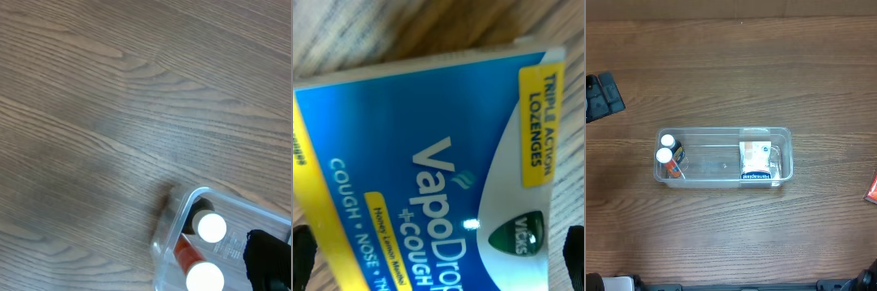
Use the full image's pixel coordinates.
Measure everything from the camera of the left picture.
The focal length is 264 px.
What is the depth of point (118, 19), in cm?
37.6
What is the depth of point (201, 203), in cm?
31.2
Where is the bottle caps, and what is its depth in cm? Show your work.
Location: (211, 227)
Edge pixels: (200, 236), (218, 215)
Size in the image = √((218 - 200)² + (236 - 215)²) = 28 px
Real size ≈ 2.8 cm
Depth = focal length · real size / size in the image = 264 · 2.8 / 28 = 26.4 cm
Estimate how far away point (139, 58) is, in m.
0.377
